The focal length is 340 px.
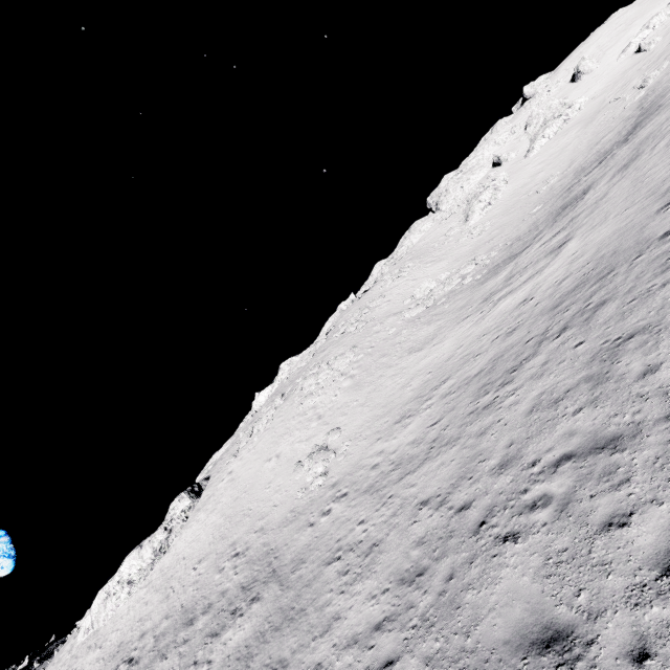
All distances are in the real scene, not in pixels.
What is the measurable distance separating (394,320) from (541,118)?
49.2m

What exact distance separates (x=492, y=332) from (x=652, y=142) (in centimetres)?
1800

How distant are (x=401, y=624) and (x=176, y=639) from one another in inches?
623

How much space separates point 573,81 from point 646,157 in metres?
52.1

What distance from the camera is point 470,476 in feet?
34.6

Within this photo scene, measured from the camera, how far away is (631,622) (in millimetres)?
4863

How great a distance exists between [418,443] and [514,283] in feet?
43.6

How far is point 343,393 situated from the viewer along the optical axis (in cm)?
2836

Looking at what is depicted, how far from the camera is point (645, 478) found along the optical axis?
20.6ft

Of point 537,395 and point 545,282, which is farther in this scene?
point 545,282

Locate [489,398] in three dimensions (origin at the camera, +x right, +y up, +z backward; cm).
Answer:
(615, -252, -1335)

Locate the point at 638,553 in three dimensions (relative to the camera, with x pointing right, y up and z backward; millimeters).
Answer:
(4937, -3556, -5457)

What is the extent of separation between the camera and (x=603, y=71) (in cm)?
5041

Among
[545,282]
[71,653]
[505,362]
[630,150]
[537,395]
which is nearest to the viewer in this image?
[537,395]

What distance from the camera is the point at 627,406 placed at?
7867 millimetres

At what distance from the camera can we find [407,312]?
3319 centimetres

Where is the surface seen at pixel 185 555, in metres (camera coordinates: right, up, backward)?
(-11.82, -17.46, -26.55)

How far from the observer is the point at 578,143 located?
136 feet

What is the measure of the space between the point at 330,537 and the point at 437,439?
6.36m

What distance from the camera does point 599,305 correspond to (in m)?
12.2

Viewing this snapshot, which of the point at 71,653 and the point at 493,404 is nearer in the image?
the point at 493,404

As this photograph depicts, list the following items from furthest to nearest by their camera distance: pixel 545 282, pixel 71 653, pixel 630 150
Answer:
pixel 71 653 > pixel 630 150 > pixel 545 282

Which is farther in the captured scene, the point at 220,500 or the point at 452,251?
the point at 452,251
